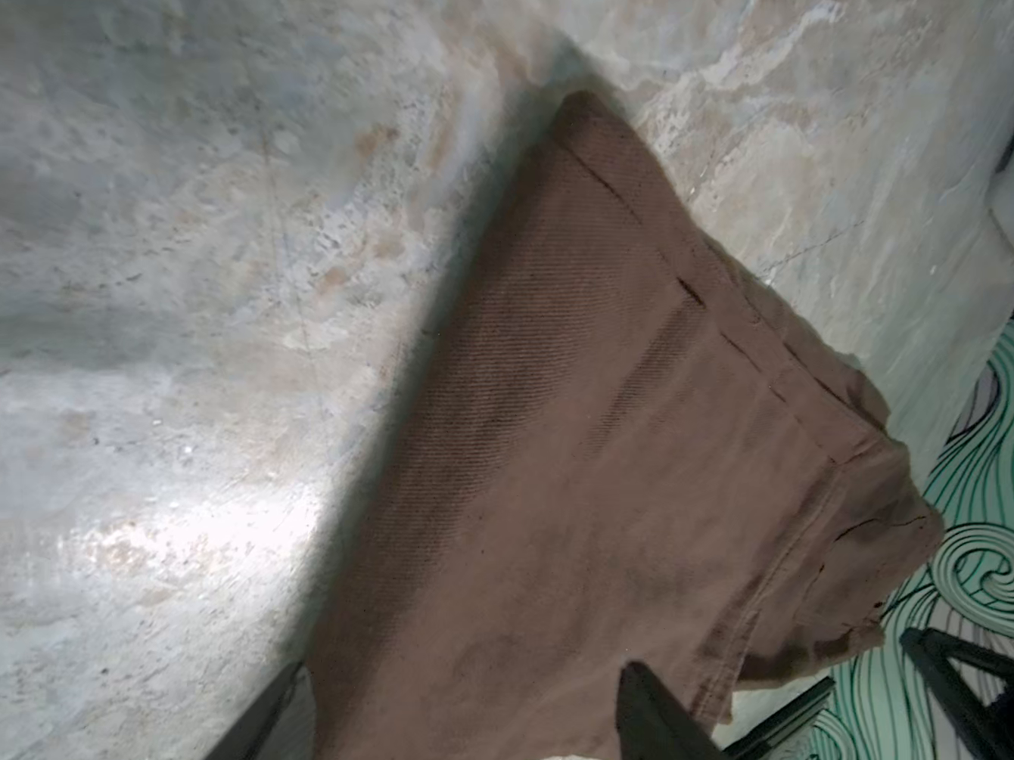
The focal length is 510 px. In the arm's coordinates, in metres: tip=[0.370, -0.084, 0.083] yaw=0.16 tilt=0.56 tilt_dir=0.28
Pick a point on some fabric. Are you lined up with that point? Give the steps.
Fabric: at (648, 492)
Spot straight below the gripper: (322, 484)
Error right in the image ≈ 0.139 m
Error up in the image ≈ -0.044 m
Image right, in the arm's axes = (cos(yaw), sin(yaw)) = (cos(0.16), sin(0.16)) = (0.987, 0.159)
Image up, in the arm's axes = (-sin(yaw), cos(yaw)) = (-0.159, 0.987)
Move = error right * image right + error up * image up = 0.139 * (0.987, 0.159) + (-0.044) * (-0.159, 0.987) = (0.144, -0.021) m
New position = tip + move = (0.370, -0.084) + (0.144, -0.021) = (0.514, -0.105) m
Distance to move = sqrt(0.144^2 + (-0.021)^2) = 0.146 m
Lined up (within 0.02 m)? 0.146 >= 0.02, so no
